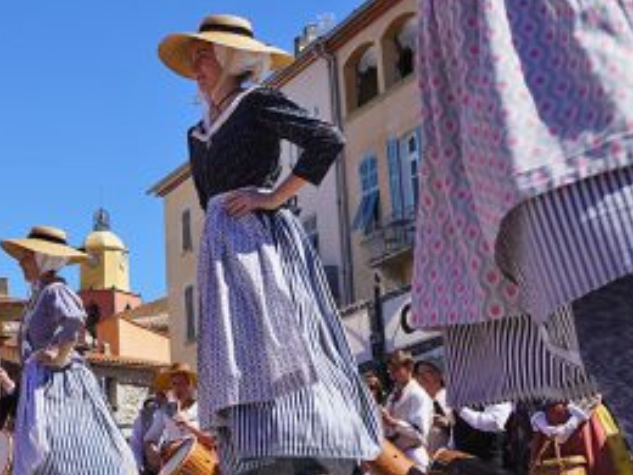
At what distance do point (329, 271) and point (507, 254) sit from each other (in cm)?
3497

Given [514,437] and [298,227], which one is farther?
[514,437]

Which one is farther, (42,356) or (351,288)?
(351,288)

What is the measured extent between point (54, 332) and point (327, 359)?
2813mm

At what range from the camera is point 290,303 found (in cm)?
543

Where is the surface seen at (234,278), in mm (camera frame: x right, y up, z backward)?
(-301, -152, -5471)

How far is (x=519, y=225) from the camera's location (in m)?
2.50

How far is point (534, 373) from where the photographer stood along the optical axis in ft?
9.67

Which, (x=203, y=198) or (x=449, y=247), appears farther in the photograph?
(x=203, y=198)

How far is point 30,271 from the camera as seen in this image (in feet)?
27.5

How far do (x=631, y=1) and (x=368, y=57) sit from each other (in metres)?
34.7

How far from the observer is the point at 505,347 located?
2973 mm

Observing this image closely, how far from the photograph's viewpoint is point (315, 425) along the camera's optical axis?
5305 mm

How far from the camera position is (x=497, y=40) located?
2536mm

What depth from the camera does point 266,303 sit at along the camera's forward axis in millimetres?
5403

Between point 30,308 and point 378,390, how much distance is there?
586 centimetres

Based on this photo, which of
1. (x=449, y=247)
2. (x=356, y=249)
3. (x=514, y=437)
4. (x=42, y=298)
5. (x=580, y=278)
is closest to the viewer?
(x=580, y=278)

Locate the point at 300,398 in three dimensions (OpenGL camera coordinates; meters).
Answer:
(-0.06, -0.57, -5.34)

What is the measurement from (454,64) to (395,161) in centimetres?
3215

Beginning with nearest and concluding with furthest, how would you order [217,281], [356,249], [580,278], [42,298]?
[580,278], [217,281], [42,298], [356,249]

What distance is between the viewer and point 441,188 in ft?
9.13

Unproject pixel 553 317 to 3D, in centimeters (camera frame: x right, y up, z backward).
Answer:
(45, -15, -287)

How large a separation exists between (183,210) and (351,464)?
139ft
